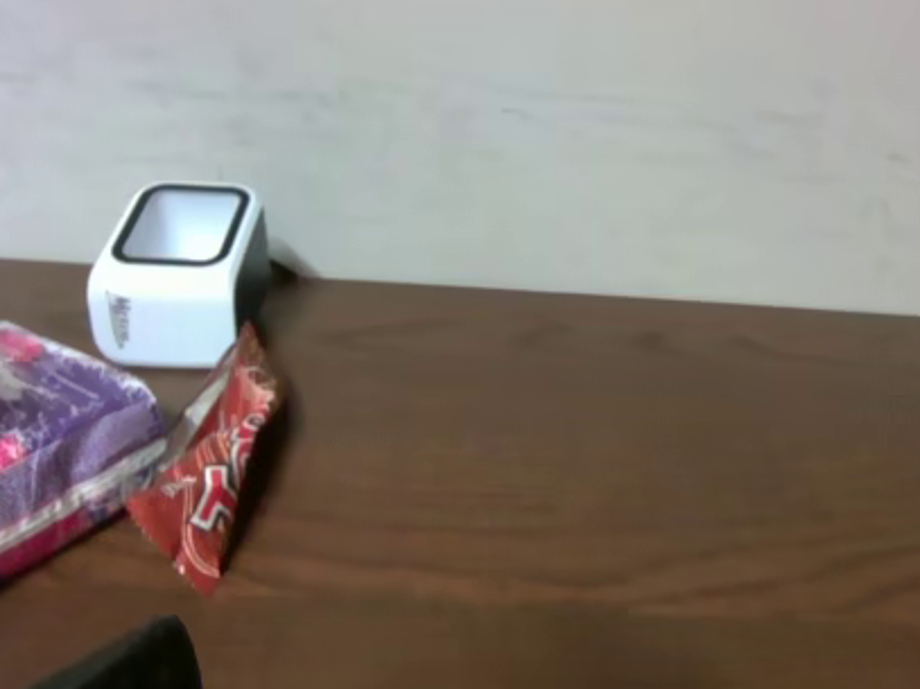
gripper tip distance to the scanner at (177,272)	17.1 inches
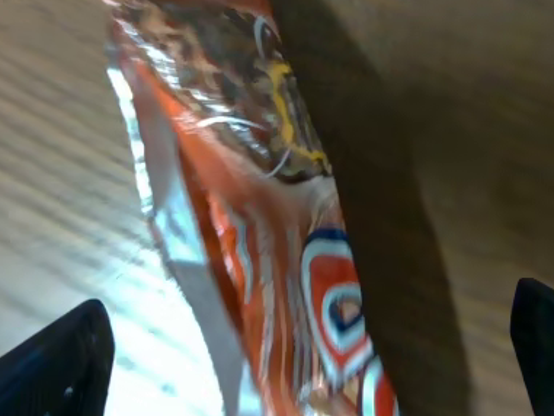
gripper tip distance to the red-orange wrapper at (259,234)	0.9 inches
